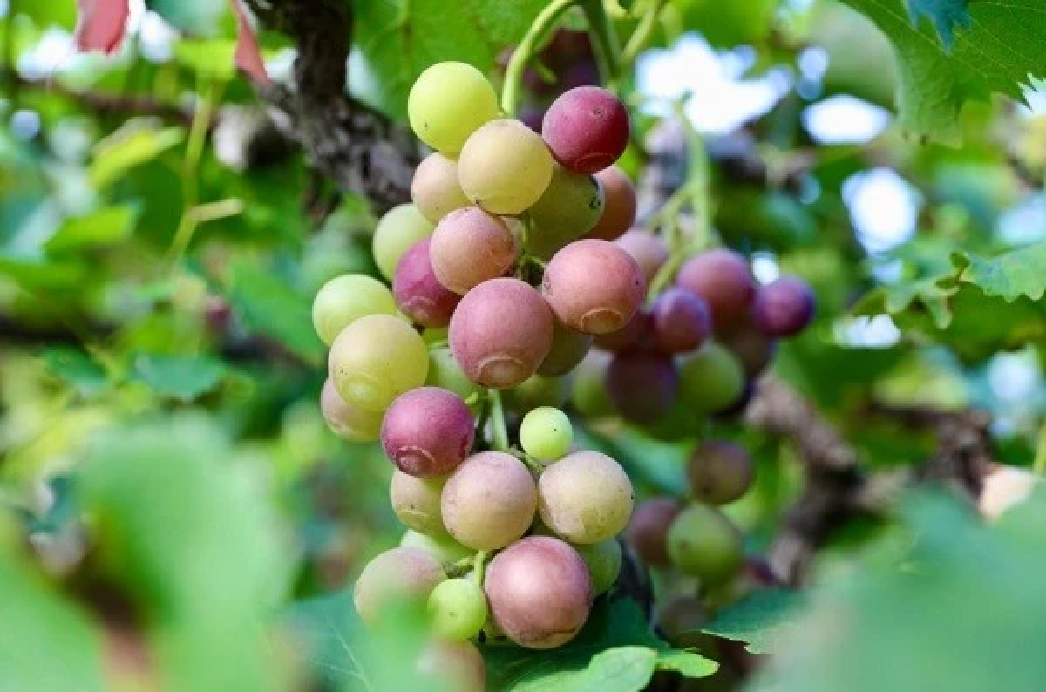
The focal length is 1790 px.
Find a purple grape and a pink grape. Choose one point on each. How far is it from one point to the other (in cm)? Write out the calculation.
Purple grape: pixel (427, 431), depth ~ 30.2 cm
Pink grape: pixel (593, 286), depth ~ 30.9 cm
Offset across the image ~ 3.7 cm
Depth offset = 30.9 - 30.2 = 0.7 cm
Straight-line distance = sqrt(offset across the image**2 + depth offset**2) = sqrt(3.7**2 + 0.7**2) = 3.8 cm
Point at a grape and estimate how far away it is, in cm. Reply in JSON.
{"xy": [539, 591], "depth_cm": 29.2}
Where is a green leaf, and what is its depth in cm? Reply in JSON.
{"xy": [759, 619], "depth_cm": 32.9}
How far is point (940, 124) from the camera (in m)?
0.39
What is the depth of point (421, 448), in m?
0.30
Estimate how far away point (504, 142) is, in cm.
31.5
